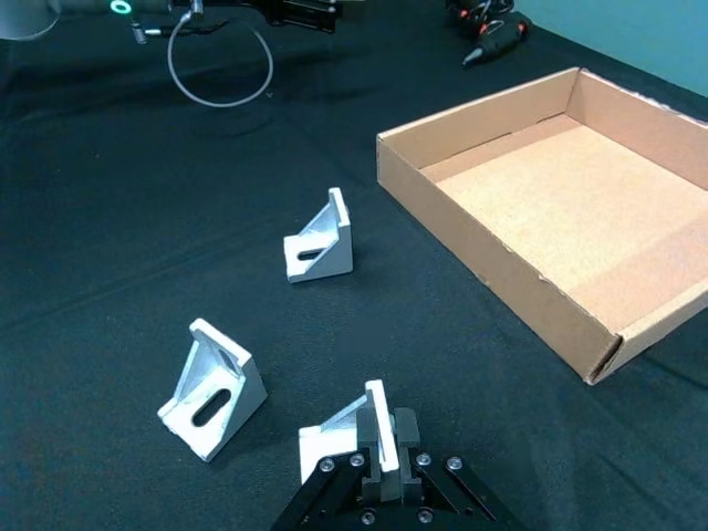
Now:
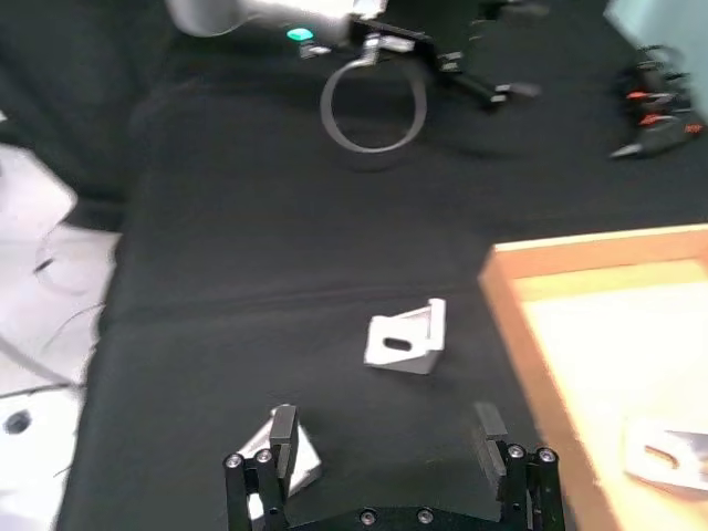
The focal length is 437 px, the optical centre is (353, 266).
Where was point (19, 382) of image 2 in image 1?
out of view
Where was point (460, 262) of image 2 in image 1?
[355, 176]
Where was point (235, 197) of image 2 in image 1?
[107, 190]
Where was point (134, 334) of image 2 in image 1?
[17, 341]
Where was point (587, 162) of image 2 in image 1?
[444, 75]
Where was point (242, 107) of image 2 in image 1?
[97, 119]
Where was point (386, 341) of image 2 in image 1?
[300, 256]
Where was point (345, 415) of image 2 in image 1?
[279, 333]
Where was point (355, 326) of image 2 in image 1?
[266, 256]
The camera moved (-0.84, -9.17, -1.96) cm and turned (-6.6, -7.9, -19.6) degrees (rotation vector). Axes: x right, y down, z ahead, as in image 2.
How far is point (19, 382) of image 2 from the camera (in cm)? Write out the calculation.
In image 1: out of view, so can't triangulate
Depth by eye: about 100.4 cm
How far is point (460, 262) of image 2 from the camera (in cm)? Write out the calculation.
In image 1: (355, 176)
Lens distortion: small
Corrected for the turn = (355, 176) rotated by (6.6, 7.9, 19.6) degrees = (456, 138)
Disparity in y = 138 - 262 = -124 px
Pixels from centre = 138 - 266 = -128 px
Depth = (focal length * move down - pixels from centre * move ahead) / disparity = (437 * (-9.17) - (-128) * (-1.96)) / (-124) = (-4007.29 - 250.88) / (-124) = -4258.17 / (-124) = 34.3 cm
